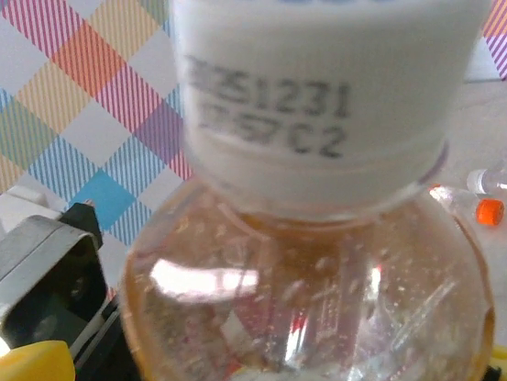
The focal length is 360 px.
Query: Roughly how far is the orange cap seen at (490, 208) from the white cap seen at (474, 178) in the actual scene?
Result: It's about 5.0 centimetres.
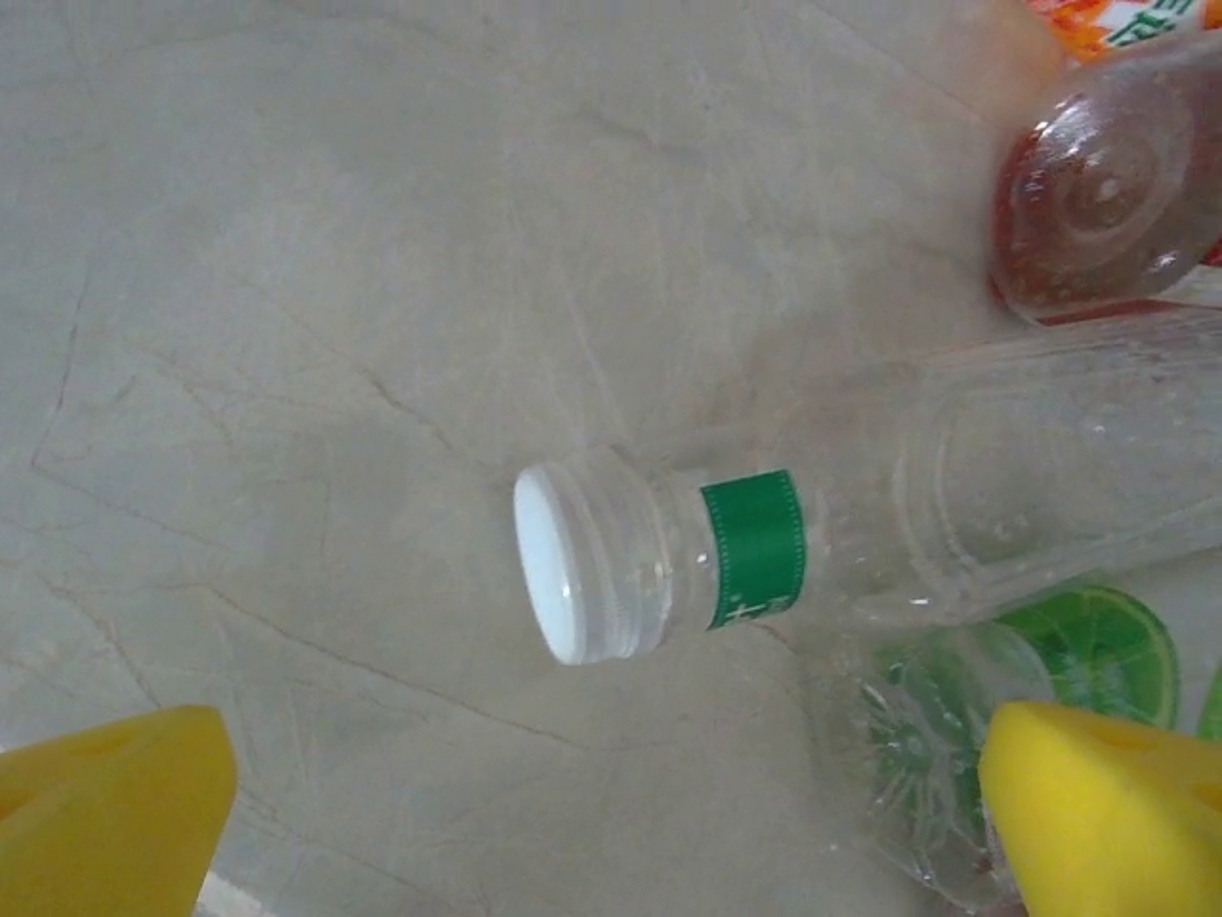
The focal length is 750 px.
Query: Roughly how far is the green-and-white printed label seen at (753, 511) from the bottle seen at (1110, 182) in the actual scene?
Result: It's about 13.0 centimetres.
